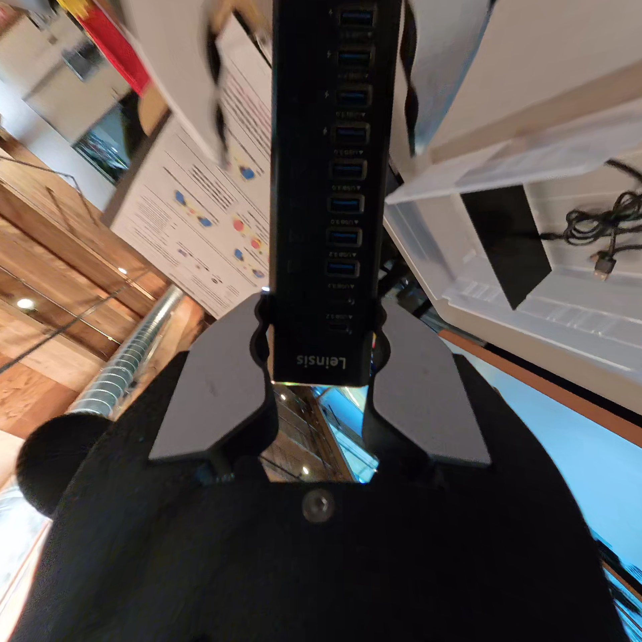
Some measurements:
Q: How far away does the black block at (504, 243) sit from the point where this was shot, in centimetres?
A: 33.1
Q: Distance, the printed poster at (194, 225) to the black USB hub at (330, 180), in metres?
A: 0.478
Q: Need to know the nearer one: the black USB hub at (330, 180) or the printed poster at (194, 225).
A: black USB hub
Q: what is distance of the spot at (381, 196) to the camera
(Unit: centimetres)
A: 11.4
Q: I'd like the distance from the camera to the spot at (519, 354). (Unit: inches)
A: 25.0
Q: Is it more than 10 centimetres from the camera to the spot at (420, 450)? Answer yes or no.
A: No
